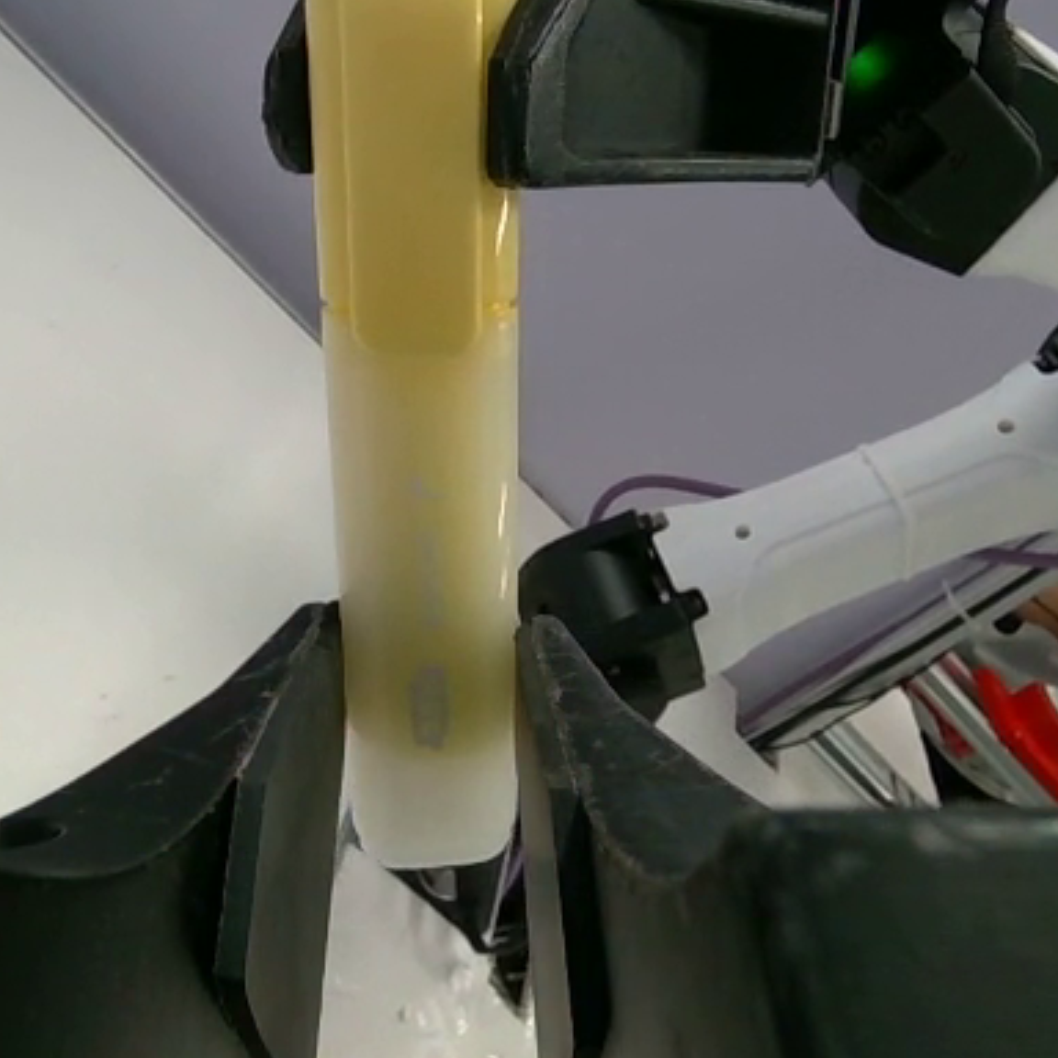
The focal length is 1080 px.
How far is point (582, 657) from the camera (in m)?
0.120
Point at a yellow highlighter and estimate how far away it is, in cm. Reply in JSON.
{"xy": [406, 1], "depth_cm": 10.9}
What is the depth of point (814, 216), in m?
0.692
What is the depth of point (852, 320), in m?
0.716
